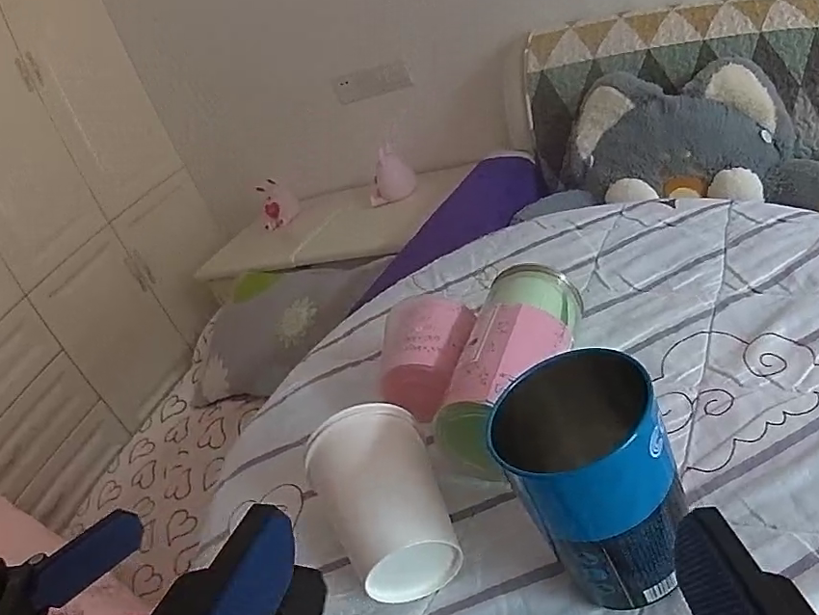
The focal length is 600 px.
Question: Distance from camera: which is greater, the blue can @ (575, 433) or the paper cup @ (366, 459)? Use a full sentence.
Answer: Comparing how far the blue can @ (575, 433) and the paper cup @ (366, 459) are from the camera, the farther is the paper cup.

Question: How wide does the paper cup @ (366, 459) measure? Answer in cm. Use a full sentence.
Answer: The real width of the paper cup @ (366, 459) is roughly 5.9cm.

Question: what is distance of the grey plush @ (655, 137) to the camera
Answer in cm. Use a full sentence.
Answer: The distance from the camera to the grey plush @ (655, 137) is 90.9cm.

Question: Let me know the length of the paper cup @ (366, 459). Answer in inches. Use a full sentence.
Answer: The estimated length of the paper cup @ (366, 459) is 4.2in.

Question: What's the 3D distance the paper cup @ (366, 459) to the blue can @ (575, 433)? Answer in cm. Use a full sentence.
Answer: The 3D distance between the paper cup @ (366, 459) and the blue can @ (575, 433) comes to 11.6cm.

